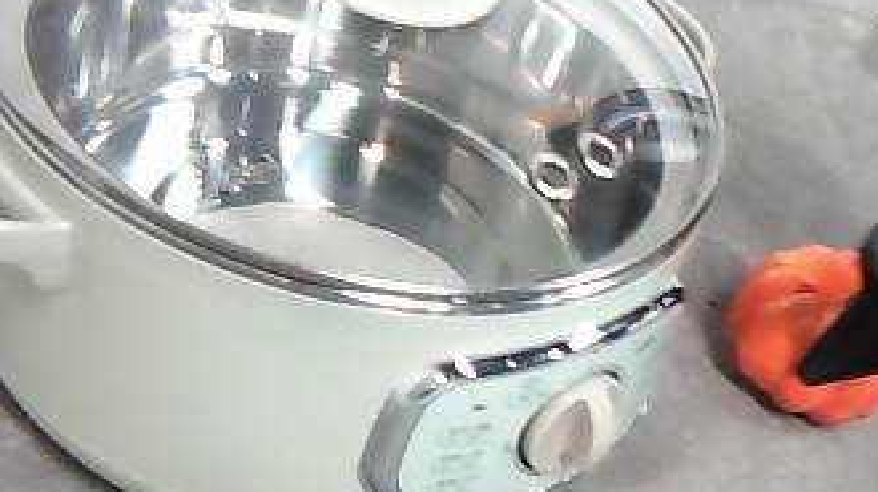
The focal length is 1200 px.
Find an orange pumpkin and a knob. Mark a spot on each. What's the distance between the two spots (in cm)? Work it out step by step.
Orange pumpkin: at (796, 288), depth ~ 51.5 cm
Knob: at (573, 432), depth ~ 38.2 cm
Offset across the image ~ 10.8 cm
Depth offset = 51.5 - 38.2 = 13.3 cm
Total distance = sqrt(offset across the image**2 + depth offset**2) = sqrt(10.8**2 + 13.3**2) = 17.1 cm
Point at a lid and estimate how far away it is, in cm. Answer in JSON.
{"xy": [347, 113], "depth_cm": 48.7}
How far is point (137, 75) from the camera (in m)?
0.431
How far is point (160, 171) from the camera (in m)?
0.460
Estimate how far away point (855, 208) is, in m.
0.671
